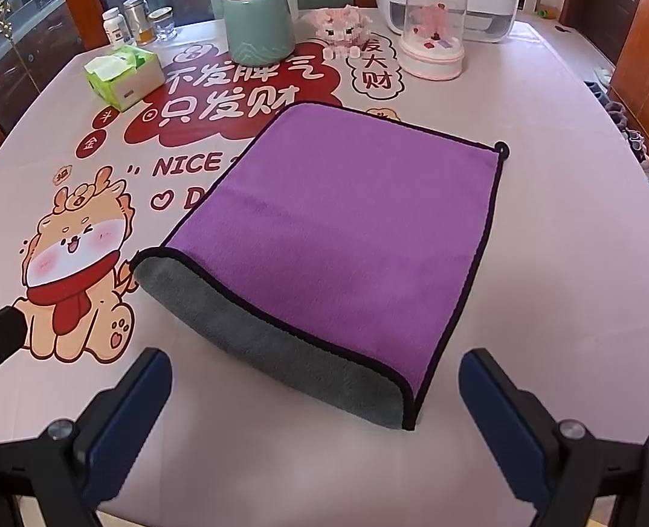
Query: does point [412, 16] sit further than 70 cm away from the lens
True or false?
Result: false
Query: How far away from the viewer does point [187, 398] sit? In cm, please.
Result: ~29.1 cm
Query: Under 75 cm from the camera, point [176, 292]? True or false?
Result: true
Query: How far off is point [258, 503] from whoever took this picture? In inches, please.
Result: ~9.7 in
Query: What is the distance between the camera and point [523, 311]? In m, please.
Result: ~0.311 m
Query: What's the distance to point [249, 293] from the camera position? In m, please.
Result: ~0.334 m
